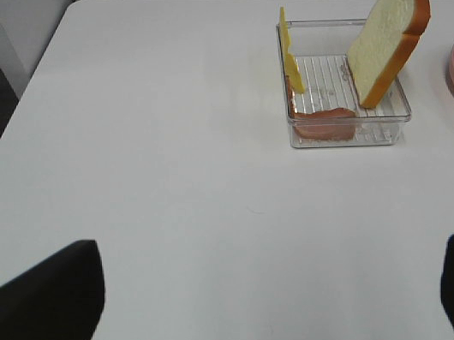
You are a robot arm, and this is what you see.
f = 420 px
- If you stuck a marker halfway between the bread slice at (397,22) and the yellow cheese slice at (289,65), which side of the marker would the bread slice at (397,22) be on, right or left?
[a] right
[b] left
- a
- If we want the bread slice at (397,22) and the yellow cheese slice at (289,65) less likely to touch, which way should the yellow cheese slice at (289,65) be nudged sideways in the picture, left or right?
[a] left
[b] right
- a
